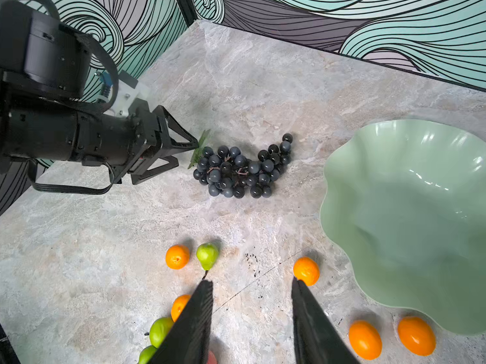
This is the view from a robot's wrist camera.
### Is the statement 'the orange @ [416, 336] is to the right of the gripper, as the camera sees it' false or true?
True.

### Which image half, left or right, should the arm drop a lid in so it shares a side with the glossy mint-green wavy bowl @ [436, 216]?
Right.

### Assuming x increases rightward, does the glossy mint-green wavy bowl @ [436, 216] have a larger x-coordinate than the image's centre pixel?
Yes.

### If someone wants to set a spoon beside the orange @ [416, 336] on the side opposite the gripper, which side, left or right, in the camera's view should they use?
Right.

